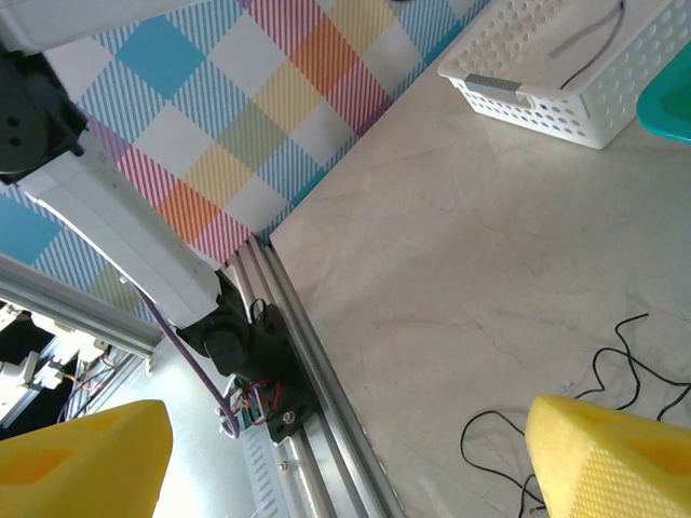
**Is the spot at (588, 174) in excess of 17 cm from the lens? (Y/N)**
Y

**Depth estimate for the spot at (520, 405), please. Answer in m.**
Somewhere near 0.329 m.

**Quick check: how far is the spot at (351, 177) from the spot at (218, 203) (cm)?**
It comes to 24.1 cm.

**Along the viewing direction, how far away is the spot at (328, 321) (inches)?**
Approximately 20.8 in.

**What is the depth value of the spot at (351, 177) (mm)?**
Roughly 667 mm.

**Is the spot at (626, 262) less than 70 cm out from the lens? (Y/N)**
Y

